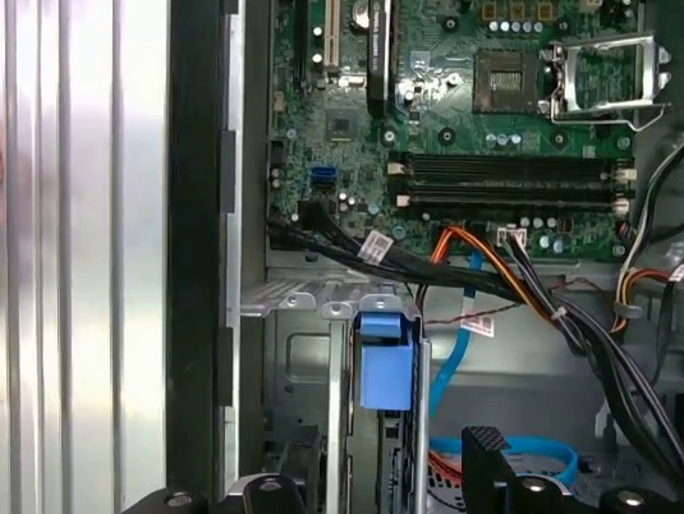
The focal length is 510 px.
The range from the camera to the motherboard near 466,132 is 33.8 cm.
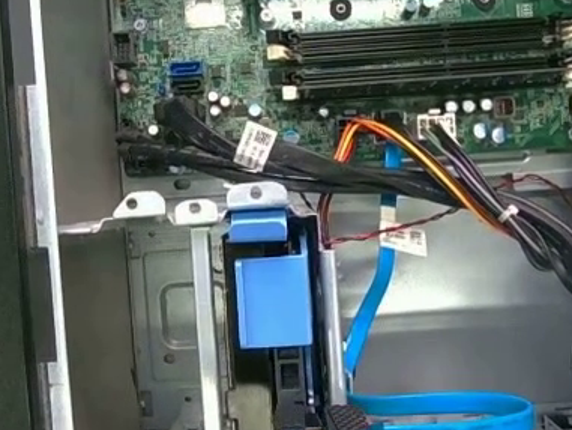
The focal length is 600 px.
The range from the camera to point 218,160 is 25.4 cm.
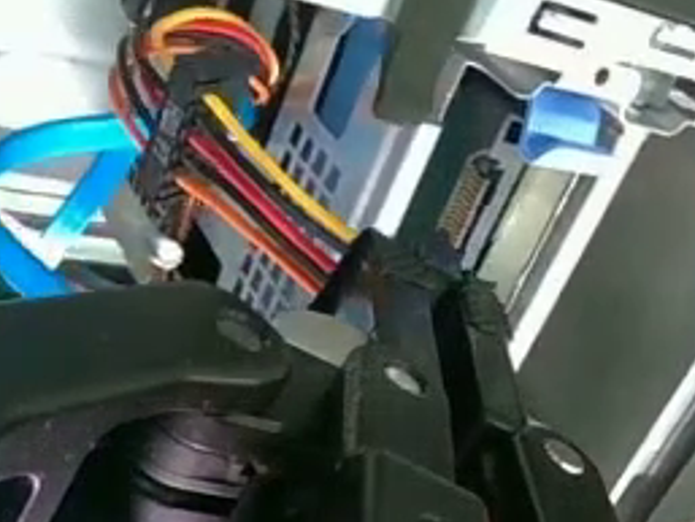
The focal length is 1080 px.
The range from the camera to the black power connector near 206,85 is 17.0 cm.
